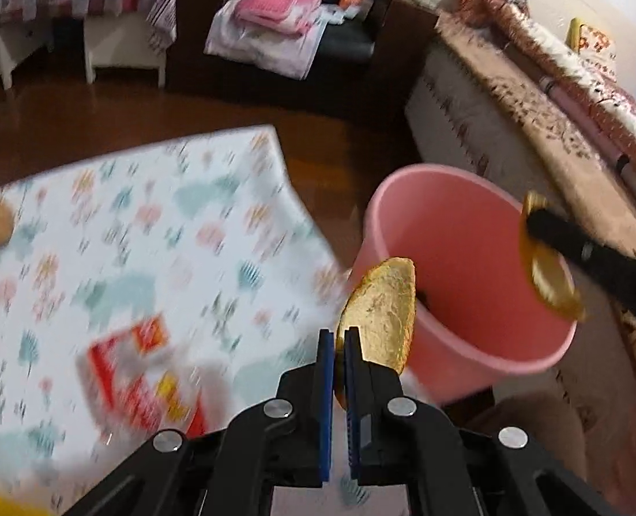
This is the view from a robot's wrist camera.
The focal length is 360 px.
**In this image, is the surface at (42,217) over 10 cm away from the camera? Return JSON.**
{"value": true}

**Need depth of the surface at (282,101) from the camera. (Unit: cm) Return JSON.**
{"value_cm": 123.7}

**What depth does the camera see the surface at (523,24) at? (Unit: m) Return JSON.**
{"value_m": 0.936}

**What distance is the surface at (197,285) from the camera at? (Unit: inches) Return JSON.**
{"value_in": 9.6}

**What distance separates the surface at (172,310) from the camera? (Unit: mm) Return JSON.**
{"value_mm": 229}

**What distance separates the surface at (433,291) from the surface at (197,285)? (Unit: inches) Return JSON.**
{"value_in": 12.6}

